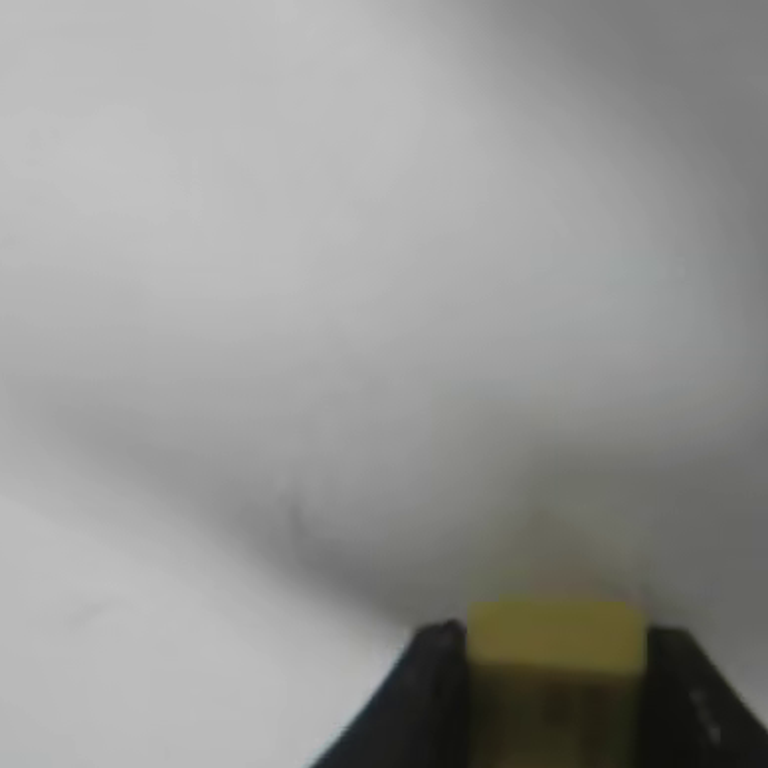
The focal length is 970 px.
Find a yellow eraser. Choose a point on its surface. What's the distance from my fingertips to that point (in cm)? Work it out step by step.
Where the fingertips would meet: at (553, 726), depth ≈ 12.0 cm
Yellow eraser: at (553, 735), depth ≈ 11.3 cm
Forward = object depth − fingertip depth = 11.3 − 12.0 = -0.7 cm
Right of the fingertips ≈ 0.0 cm
Down from the fingertips ≈ -0.1 cm
Total distance = √(forward² + right² + down²) = √((-0.7)² + 0.0² + (-0.1)²) = 0.7 cm
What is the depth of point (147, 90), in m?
0.105
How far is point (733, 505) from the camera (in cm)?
12.5
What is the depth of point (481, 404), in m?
0.120
